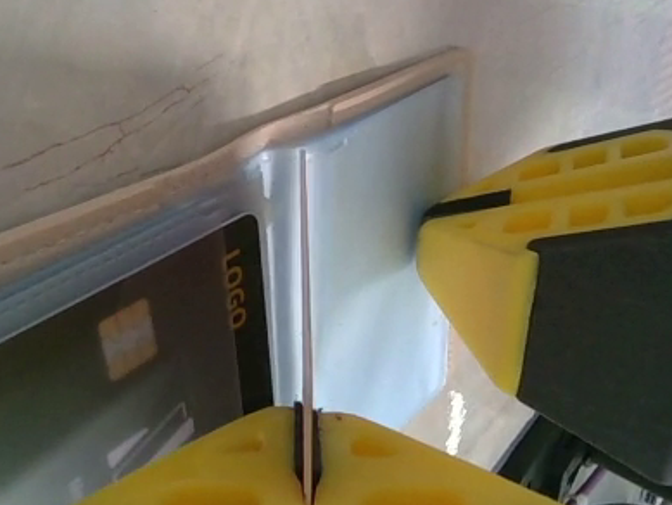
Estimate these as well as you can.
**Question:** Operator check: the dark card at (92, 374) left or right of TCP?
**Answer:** left

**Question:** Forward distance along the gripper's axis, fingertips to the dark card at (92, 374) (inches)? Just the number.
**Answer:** 0.3

